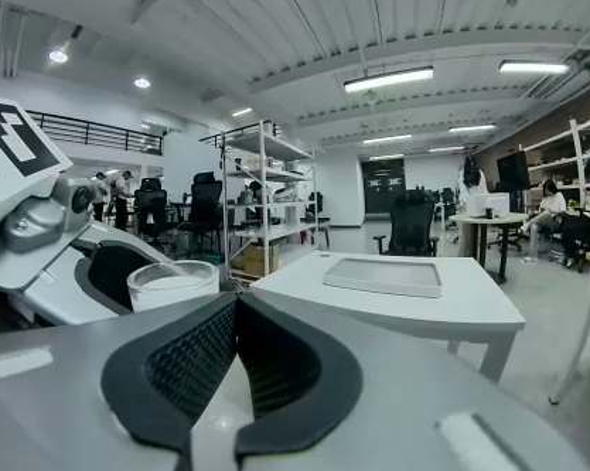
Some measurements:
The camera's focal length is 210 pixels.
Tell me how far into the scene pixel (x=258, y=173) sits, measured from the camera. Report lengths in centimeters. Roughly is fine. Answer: approx. 205 cm
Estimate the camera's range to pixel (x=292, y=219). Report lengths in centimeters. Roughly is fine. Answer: approx. 361 cm
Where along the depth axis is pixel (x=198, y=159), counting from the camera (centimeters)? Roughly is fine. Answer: approx. 617 cm
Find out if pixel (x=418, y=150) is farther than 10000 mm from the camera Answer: no
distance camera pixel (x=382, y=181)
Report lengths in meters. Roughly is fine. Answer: approx. 5.83 m
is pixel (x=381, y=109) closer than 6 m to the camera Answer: yes
